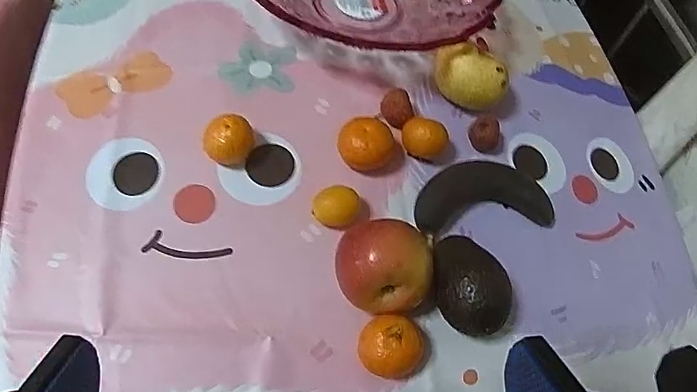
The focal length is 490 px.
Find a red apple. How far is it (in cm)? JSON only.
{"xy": [385, 264], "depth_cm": 31.5}
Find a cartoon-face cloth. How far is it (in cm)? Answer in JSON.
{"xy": [174, 252], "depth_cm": 36.2}
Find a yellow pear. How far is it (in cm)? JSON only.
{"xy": [470, 75], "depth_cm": 40.3}
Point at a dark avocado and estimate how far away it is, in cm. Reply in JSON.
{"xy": [474, 286], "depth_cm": 32.3}
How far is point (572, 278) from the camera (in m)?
0.381
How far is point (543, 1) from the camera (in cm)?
55.0
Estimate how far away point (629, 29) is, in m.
0.590
